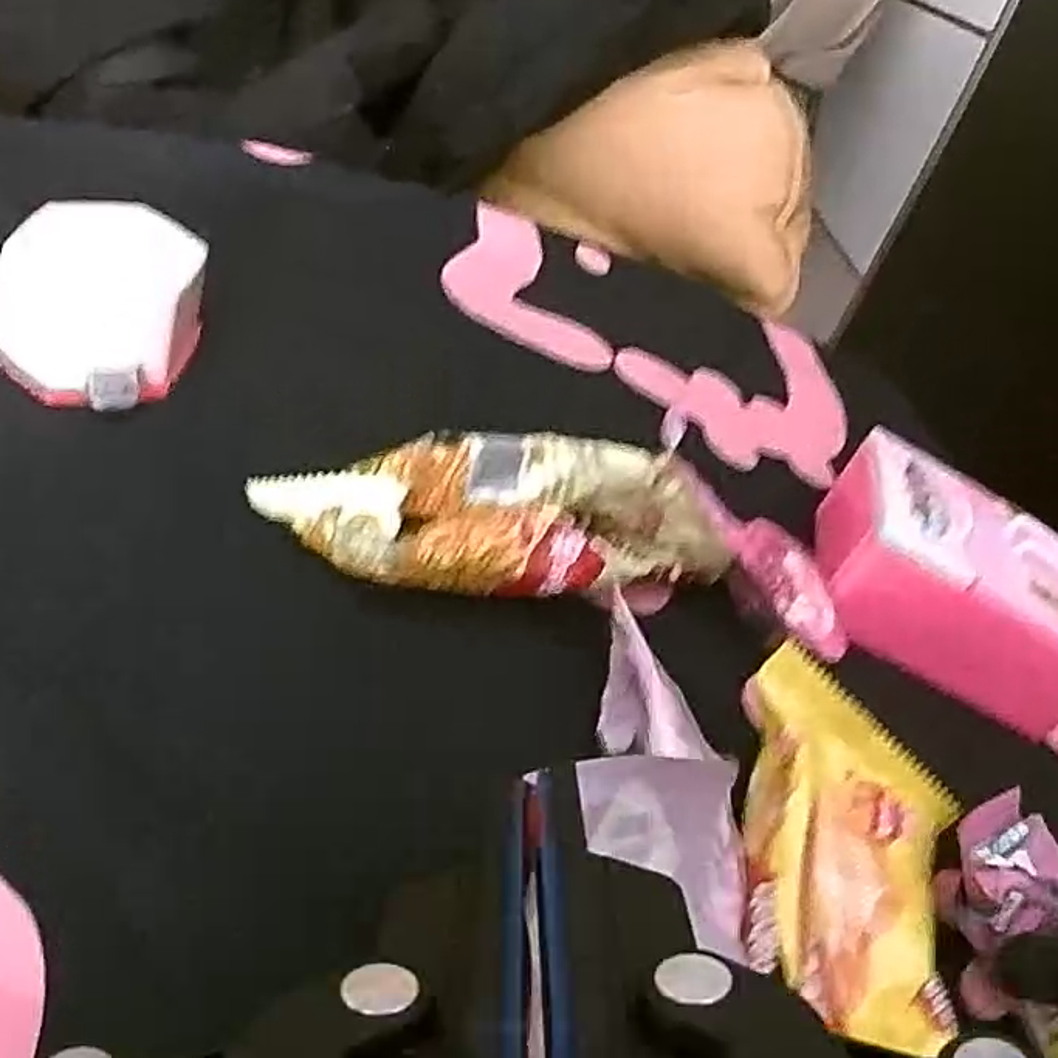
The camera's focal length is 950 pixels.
Question: Which would be the incorrect pick if the instruction was 'take the one on the right in this view', the snack wrapper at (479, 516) or the yellow snack packet at (840, 817)? Format: JSON
Answer: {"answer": "the snack wrapper"}

Question: Suppose the yellow snack packet at (840, 817) is centered in the frame; which way should the camera turn to center the snack wrapper instead, left or right? Format: JSON
Answer: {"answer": "left"}

